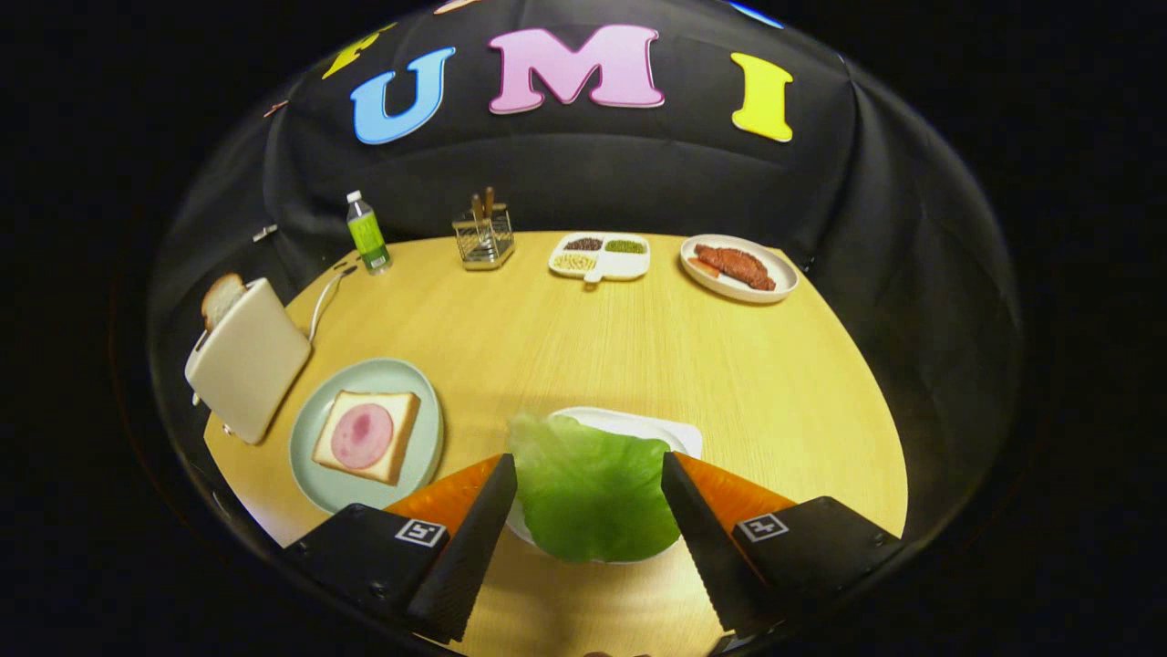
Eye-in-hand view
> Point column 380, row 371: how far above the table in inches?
0.8
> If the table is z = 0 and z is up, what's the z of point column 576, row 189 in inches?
4.5
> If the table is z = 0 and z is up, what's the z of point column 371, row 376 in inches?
0.7
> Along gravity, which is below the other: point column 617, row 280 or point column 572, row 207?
point column 617, row 280
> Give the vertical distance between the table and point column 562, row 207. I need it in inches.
2.6
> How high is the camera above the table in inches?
9.1
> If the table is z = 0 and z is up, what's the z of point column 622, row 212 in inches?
2.0
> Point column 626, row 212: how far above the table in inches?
2.1
